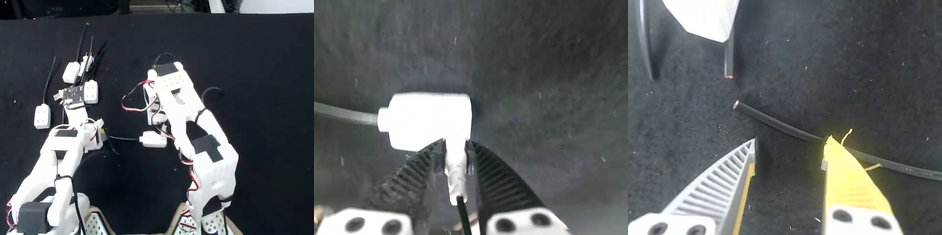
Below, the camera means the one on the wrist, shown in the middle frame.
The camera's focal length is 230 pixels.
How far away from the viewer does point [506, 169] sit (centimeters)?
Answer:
Maybe 10.4 centimeters.
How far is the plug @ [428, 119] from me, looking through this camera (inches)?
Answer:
Somewhere near 5.1 inches.
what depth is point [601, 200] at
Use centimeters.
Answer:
Somewhere near 23.4 centimeters.
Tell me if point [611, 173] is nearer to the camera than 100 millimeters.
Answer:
no
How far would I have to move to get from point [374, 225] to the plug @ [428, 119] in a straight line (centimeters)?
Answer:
It comes to 6.6 centimeters.
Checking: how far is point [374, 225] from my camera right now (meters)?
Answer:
Depth: 0.073 meters.
